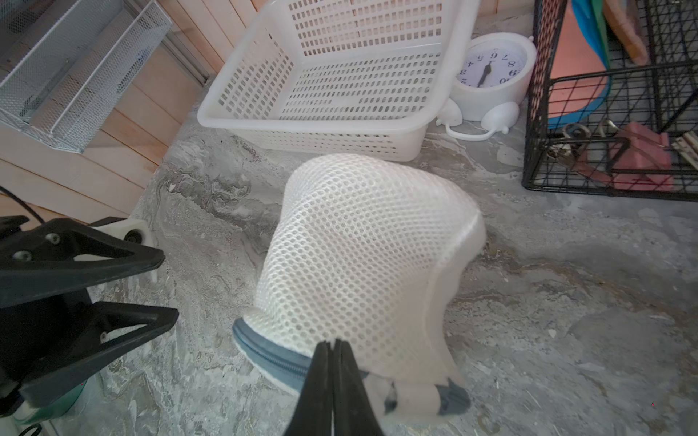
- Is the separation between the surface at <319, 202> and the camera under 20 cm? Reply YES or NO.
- YES
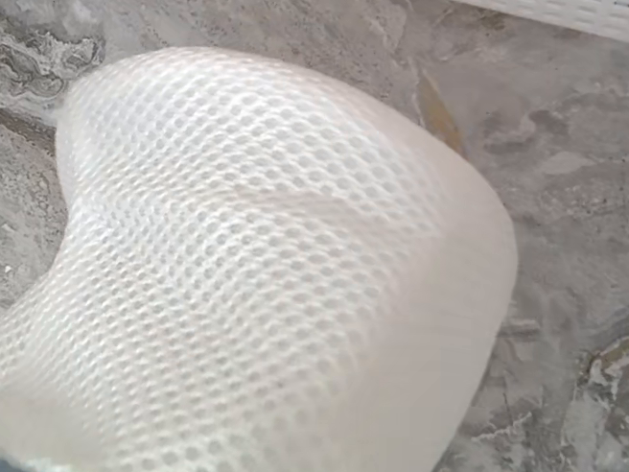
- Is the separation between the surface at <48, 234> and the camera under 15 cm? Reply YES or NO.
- NO
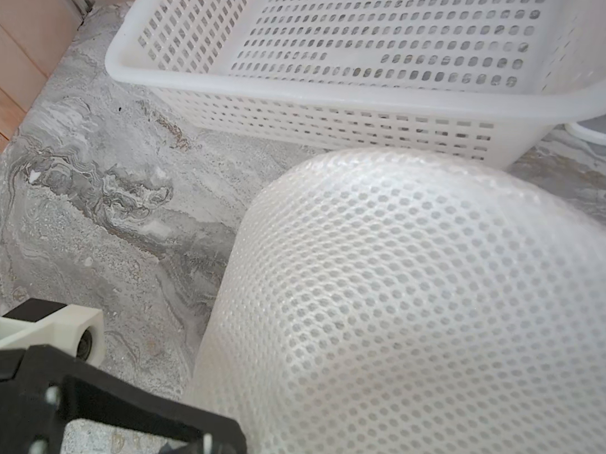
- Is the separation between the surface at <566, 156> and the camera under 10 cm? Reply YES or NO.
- NO
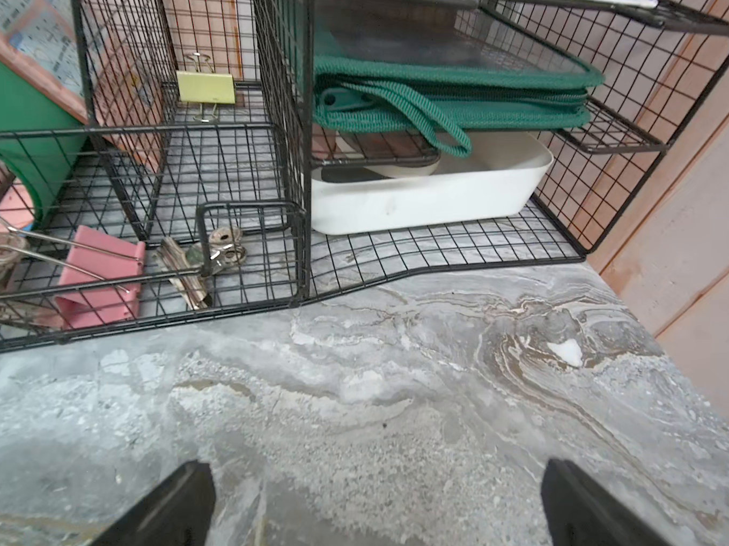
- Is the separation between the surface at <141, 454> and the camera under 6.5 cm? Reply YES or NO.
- NO
